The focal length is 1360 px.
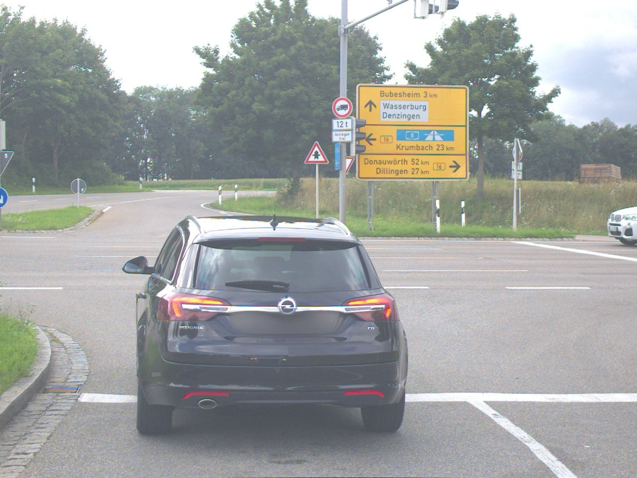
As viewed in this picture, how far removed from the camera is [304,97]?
223 ft

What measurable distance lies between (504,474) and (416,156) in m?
32.6

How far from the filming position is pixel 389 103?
40.2m

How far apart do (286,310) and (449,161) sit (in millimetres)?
32505

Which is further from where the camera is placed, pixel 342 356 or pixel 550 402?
pixel 550 402

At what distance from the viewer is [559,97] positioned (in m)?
58.3

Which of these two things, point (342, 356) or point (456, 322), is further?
point (456, 322)

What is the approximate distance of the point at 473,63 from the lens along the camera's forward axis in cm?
5599

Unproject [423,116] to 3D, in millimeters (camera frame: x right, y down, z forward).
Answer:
(3119, -3607, 40450)

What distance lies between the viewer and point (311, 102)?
68717mm

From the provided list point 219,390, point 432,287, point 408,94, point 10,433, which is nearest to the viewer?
point 219,390

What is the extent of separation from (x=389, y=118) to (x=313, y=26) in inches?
1248

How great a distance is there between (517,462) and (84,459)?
2663 millimetres

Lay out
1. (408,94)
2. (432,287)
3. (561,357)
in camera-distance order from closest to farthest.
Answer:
(561,357) < (432,287) < (408,94)

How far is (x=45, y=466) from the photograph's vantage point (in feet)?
26.6

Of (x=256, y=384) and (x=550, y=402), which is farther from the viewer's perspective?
(x=550, y=402)

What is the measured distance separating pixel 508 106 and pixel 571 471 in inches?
1924

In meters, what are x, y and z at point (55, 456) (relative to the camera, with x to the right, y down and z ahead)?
(-1.61, 1.32, 8.40)

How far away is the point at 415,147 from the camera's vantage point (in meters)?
40.4

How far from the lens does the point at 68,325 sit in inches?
650

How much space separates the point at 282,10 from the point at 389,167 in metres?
32.8

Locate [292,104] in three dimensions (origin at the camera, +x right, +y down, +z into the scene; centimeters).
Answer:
(-129, -666, 6796)

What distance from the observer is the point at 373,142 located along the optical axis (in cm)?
4022
